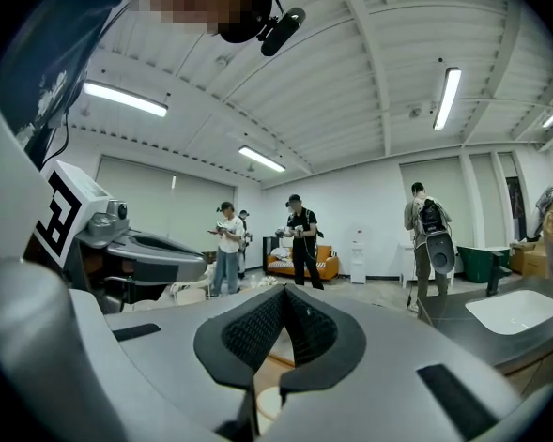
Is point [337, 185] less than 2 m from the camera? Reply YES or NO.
NO
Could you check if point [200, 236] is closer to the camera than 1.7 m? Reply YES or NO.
NO
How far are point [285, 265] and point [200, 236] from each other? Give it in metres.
2.22 m
